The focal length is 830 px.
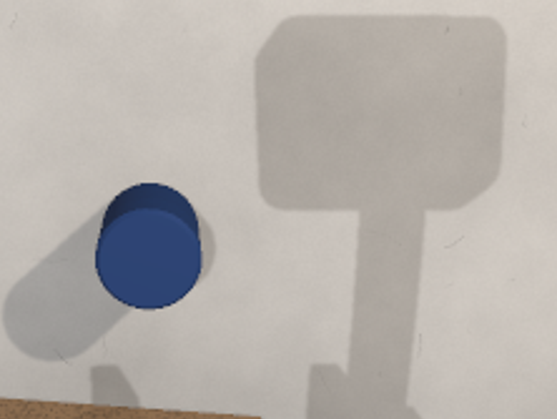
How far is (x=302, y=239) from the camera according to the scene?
0.844ft

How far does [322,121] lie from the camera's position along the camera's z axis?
0.25 metres

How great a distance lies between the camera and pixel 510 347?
27.7 centimetres

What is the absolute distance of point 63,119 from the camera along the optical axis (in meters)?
0.24

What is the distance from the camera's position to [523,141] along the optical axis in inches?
10.12

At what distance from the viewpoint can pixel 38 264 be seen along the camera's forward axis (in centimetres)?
24.9

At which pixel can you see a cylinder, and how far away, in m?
(149, 247), 0.221 m

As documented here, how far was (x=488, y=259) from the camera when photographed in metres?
0.27

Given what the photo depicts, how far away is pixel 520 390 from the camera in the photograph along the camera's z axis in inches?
11.10
